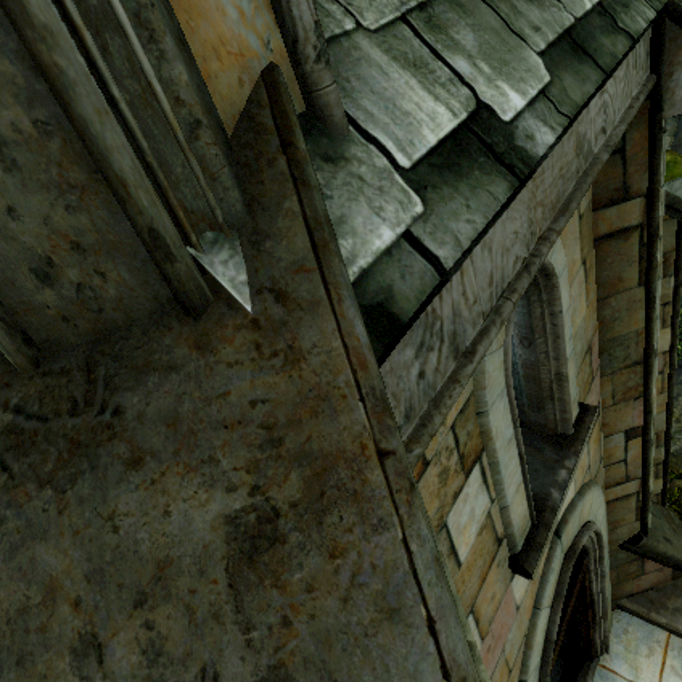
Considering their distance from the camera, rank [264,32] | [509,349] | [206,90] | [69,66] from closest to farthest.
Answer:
[69,66], [206,90], [264,32], [509,349]

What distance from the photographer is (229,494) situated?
3.31 feet

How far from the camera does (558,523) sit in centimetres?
448

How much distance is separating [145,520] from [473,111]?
4.77 ft

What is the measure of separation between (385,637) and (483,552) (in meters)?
2.49

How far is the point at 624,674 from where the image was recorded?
723cm

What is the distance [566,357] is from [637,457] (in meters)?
2.94

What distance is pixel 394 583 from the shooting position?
37.0 inches

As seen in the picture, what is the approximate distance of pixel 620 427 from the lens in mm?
5327

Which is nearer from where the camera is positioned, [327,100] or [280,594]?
[280,594]

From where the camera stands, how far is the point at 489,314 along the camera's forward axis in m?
1.86

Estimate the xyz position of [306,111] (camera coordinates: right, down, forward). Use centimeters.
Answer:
(-9, -60, 129)

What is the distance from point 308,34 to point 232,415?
2.92 ft

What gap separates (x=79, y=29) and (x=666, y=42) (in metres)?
3.68

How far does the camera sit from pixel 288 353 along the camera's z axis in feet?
3.41

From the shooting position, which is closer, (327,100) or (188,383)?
(188,383)

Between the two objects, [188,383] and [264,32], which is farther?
[264,32]

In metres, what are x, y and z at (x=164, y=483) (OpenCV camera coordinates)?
(-0.33, 0.26, 1.03)

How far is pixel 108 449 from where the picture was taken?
106 centimetres

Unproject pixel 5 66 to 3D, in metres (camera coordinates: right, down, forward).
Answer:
(-0.52, -0.43, 0.79)

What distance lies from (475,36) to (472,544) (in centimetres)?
259

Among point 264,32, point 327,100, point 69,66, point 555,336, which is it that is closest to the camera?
point 69,66

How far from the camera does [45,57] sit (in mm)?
768
